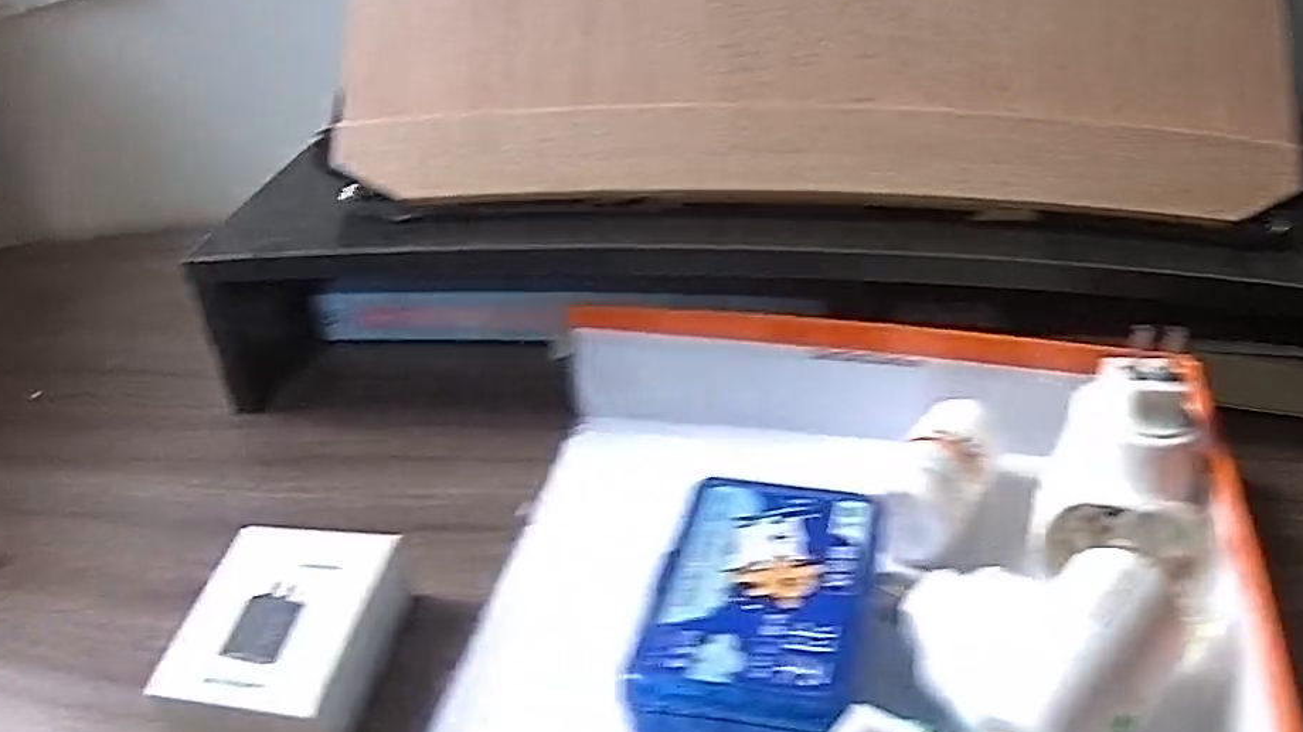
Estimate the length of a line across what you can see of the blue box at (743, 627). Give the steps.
Real size ≈ 5.6 cm
Edges: (648, 612), (857, 647)
Apparent size = √((857 − 648)² + (647 − 612)²) = 212 px
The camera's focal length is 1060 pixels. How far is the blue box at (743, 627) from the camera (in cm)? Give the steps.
Distance = focal length × real size / apparent size = 1060 × 5.6 / 212 = 28.0 cm
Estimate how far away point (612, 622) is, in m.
0.32
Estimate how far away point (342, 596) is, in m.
0.31
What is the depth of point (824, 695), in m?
0.25
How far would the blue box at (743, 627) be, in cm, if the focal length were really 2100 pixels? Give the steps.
Distance = focal length × real size / apparent size = 2100 × 5.6 / 212 = 55.5 cm
